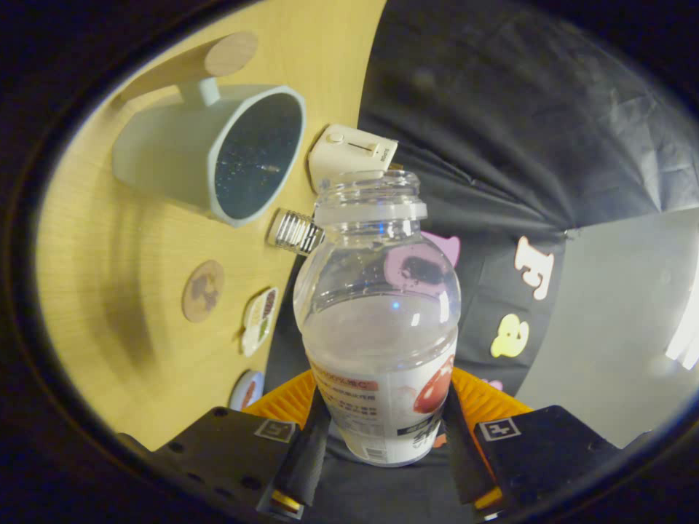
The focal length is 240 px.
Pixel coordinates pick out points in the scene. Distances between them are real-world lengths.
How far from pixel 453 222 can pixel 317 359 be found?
3.243 feet

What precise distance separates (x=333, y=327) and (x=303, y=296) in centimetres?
1.9

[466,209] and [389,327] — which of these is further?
[466,209]

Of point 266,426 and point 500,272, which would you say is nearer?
point 266,426

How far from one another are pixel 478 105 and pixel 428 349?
0.837 meters

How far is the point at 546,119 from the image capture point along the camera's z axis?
427 millimetres

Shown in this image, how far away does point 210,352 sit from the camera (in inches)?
11.56

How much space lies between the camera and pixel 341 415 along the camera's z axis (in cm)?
9.0

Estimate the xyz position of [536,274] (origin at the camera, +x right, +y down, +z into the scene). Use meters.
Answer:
(0.989, 0.069, 0.992)

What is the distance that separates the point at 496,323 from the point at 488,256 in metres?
0.366

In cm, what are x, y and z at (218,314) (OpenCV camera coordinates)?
(-19.5, 8.2, 30.3)

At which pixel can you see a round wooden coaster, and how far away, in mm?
(202, 291), 246 mm

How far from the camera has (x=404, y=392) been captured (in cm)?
7.5

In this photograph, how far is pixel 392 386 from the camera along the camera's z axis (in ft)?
0.241

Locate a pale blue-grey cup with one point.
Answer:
[211, 156]

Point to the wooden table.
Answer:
(131, 313)

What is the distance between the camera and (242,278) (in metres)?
0.369

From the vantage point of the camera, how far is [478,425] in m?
0.057

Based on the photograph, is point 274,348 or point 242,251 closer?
point 242,251

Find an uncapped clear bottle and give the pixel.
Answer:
(378,306)

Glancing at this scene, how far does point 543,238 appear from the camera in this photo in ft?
3.350
